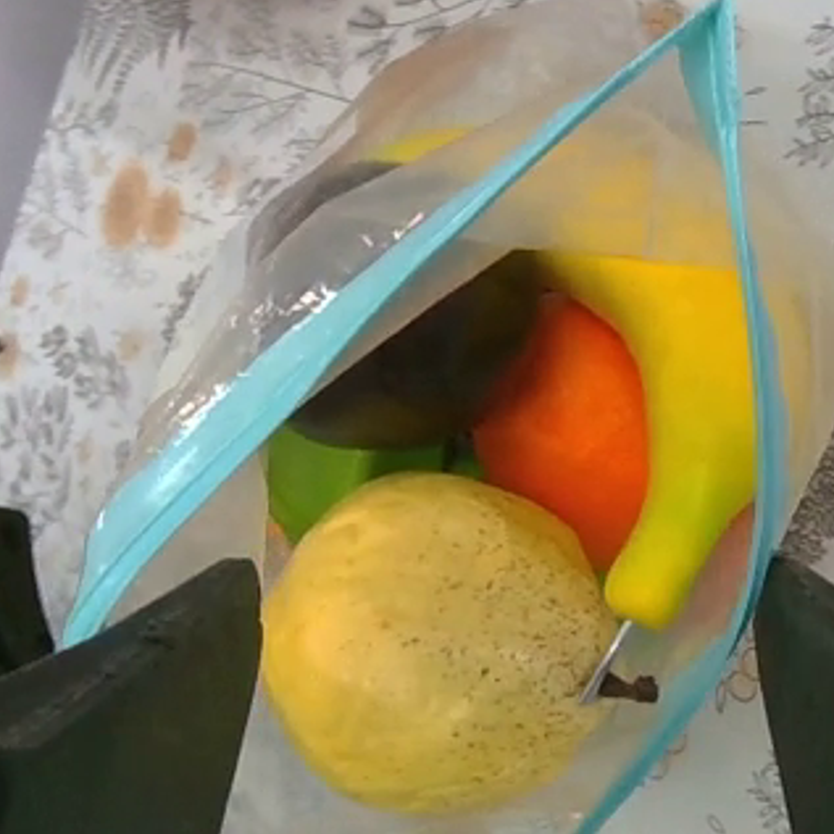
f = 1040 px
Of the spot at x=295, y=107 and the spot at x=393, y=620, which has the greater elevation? The spot at x=393, y=620.
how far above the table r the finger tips Approx. 15.5 cm.
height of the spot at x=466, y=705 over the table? Approx. 12.8 cm.
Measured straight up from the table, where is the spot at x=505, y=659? Approx. 12.3 cm.
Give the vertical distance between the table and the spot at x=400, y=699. Approx. 13.5 cm.
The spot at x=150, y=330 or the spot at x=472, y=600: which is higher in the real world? The spot at x=472, y=600.
